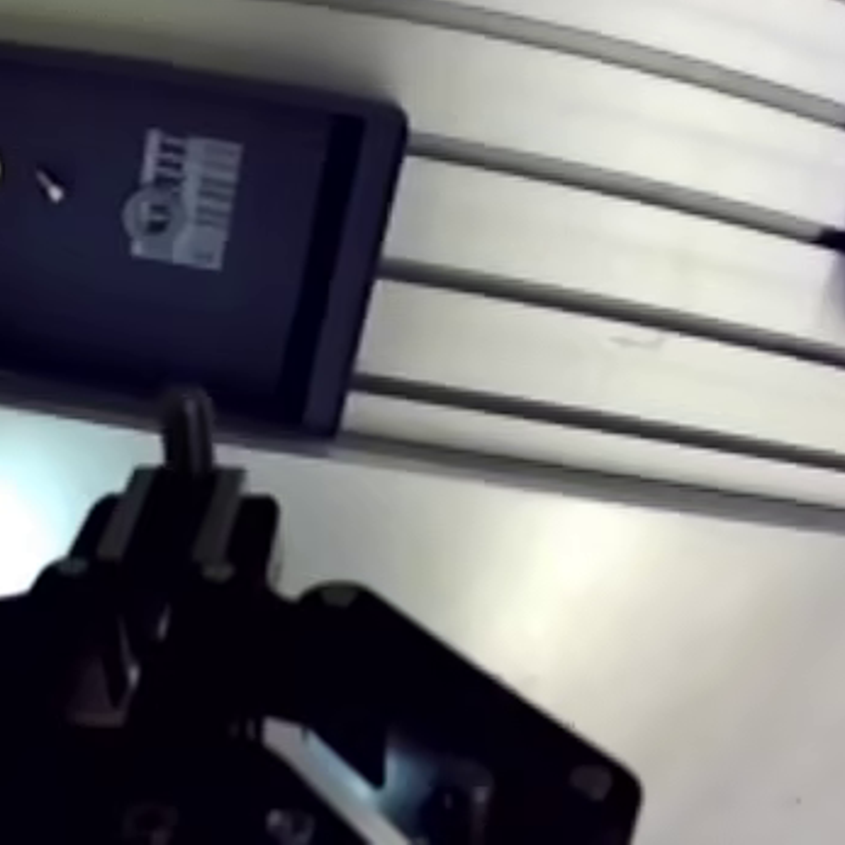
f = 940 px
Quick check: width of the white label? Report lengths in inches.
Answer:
1.5 inches
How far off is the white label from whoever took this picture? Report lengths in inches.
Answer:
13.4 inches
